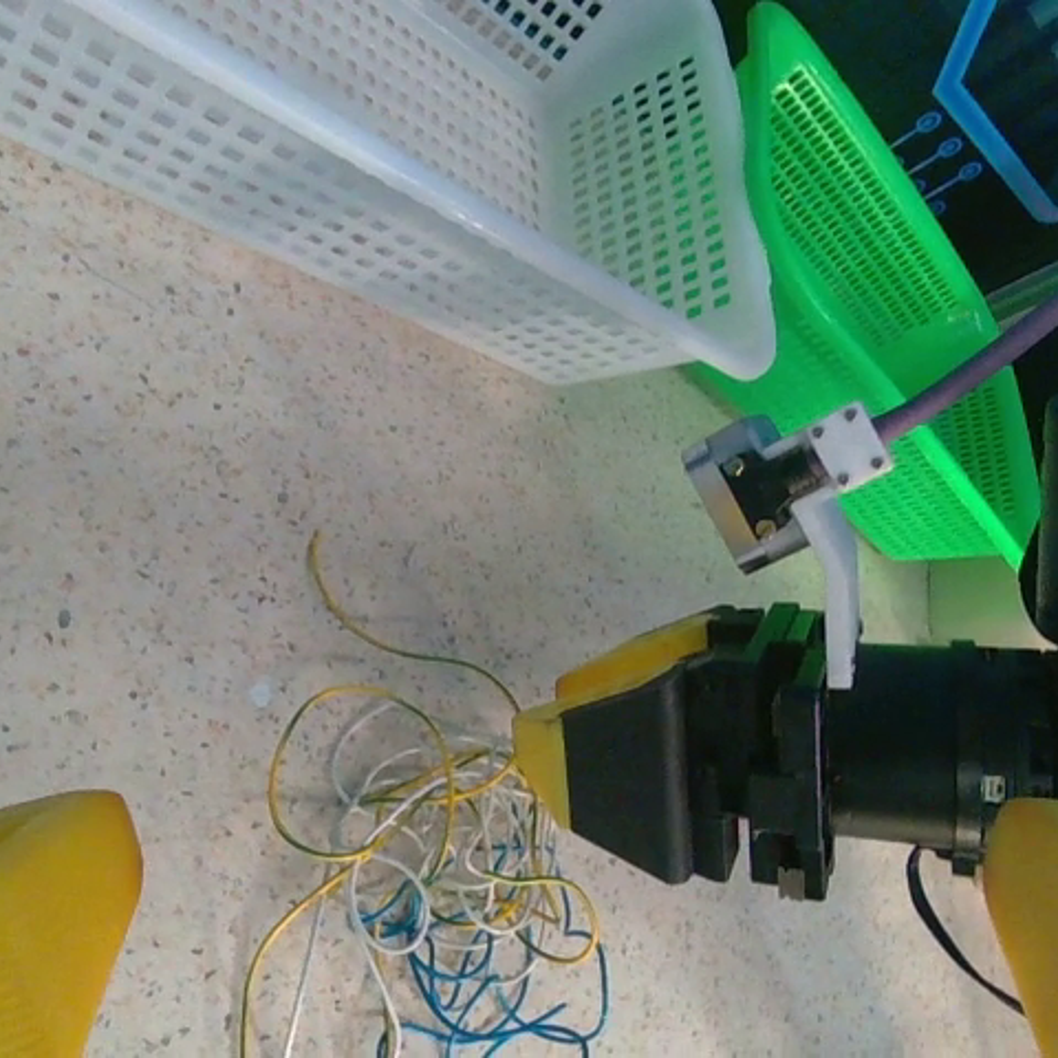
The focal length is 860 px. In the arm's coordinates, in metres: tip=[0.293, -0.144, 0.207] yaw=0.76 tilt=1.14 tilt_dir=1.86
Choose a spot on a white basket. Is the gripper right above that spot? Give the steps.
White basket: at (514, 170)
Going straight down, the gripper lands at: (32, 905)
Offset right in the picture ≈ 0.137 m
Offset up in the picture ≈ 0.366 m
Picture right, in the arm's axes = (cos(yaw), sin(yaw)) = (cos(0.76), sin(0.76)) = (0.725, 0.689)
Picture up, in the arm's axes = (-sin(yaw), cos(yaw)) = (-0.689, 0.725)
Move = offset right * picture right + offset up * picture up = 0.137 * (0.725, 0.689) + 0.366 * (-0.689, 0.725) = (-0.153, 0.360) m
Goal = tip + move = (0.293, -0.144) + (-0.153, 0.360) = (0.140, 0.216) m
Length of the move = sqrt((-0.153)^2 + 0.360^2) = 0.391 m
Lined up (within 0.02 m)? 0.391 >= 0.02, so no
